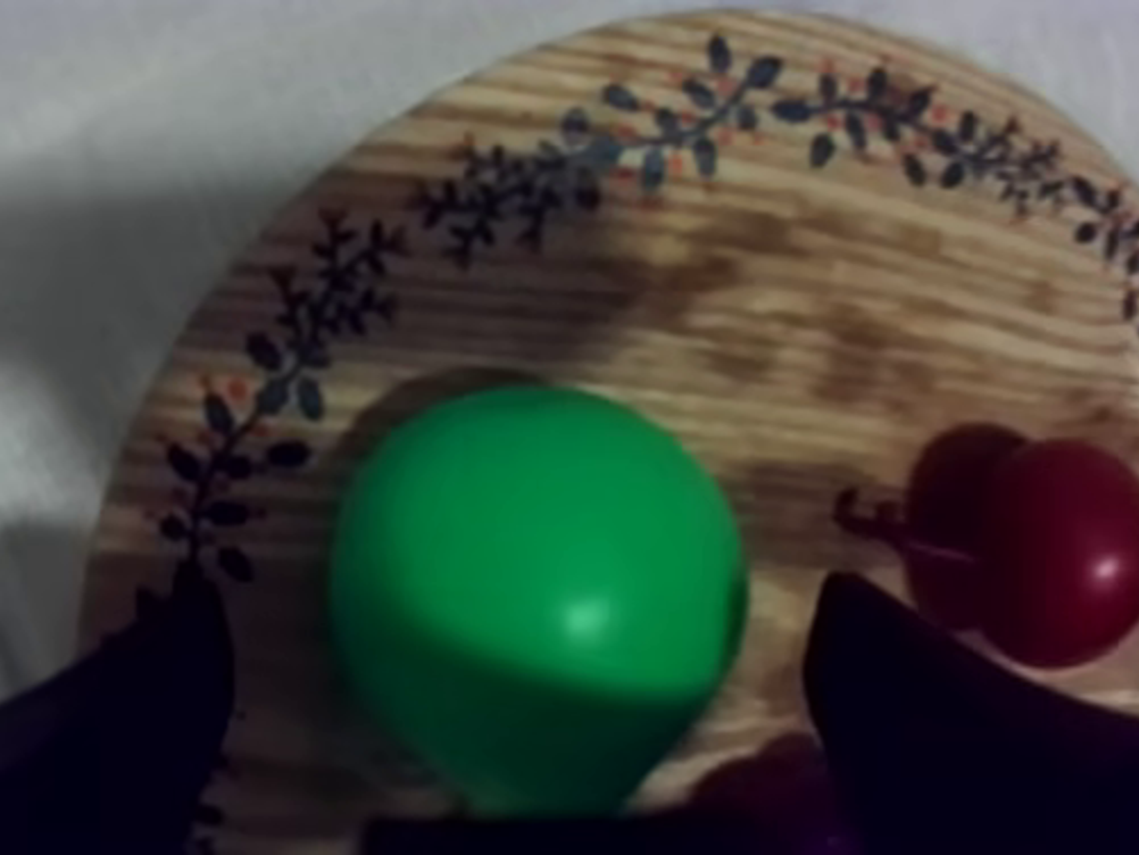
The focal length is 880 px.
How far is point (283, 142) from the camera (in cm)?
16.7
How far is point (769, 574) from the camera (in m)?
0.18
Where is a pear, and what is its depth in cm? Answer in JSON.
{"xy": [533, 558], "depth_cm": 11.8}
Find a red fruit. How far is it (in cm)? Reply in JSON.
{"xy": [1056, 546], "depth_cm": 14.6}
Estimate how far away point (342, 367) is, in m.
0.16
